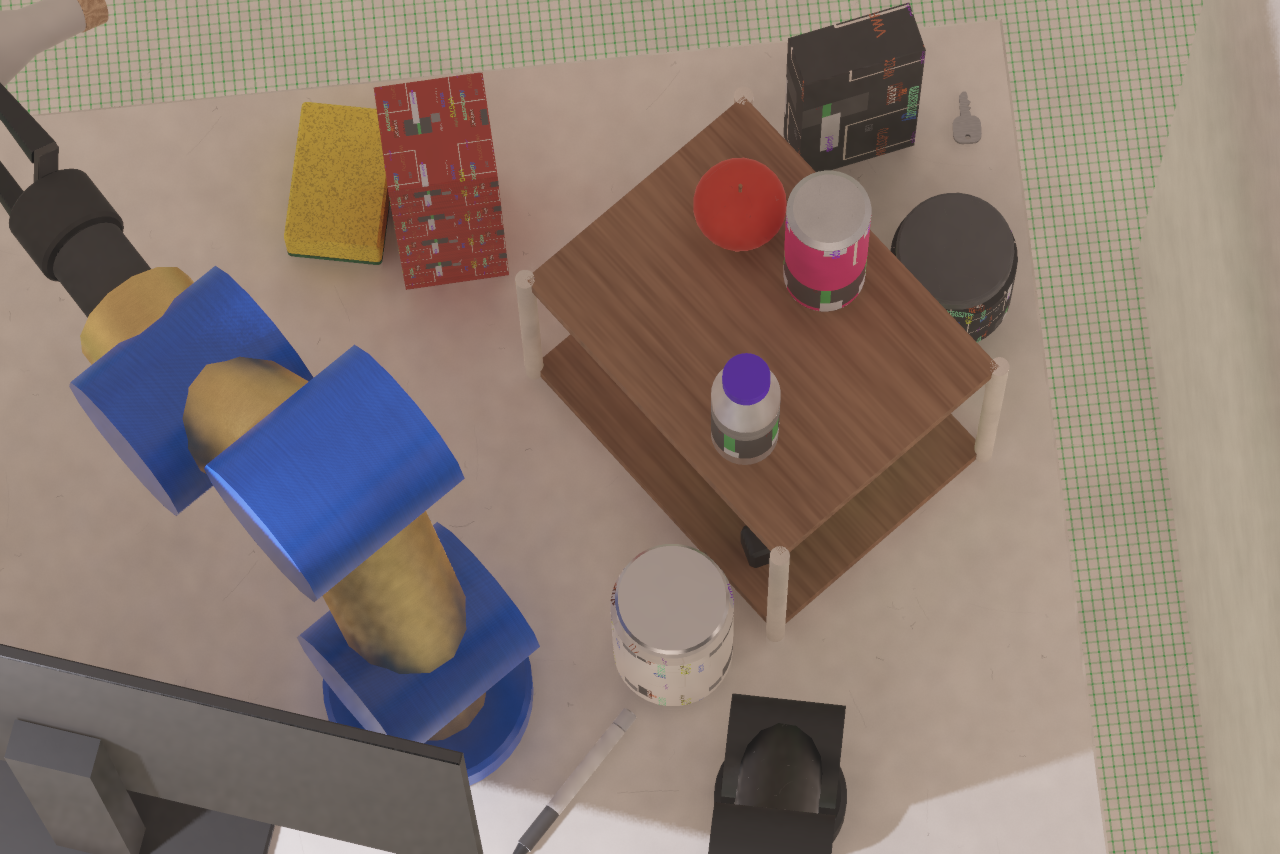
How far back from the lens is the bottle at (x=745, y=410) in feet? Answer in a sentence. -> In camera coordinates, the bottle at (x=745, y=410) has a depth of 11ft.
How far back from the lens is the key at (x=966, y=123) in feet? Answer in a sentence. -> In camera coordinates, the key at (x=966, y=123) has a depth of 12ft.
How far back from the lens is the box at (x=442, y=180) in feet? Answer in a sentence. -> In camera coordinates, the box at (x=442, y=180) has a depth of 11ft.
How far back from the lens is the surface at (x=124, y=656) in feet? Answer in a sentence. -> In camera coordinates, the surface at (x=124, y=656) has a depth of 11ft.
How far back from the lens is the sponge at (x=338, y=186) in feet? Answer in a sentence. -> In camera coordinates, the sponge at (x=338, y=186) has a depth of 12ft.
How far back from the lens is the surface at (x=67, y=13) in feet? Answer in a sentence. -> In camera coordinates, the surface at (x=67, y=13) has a depth of 11ft.
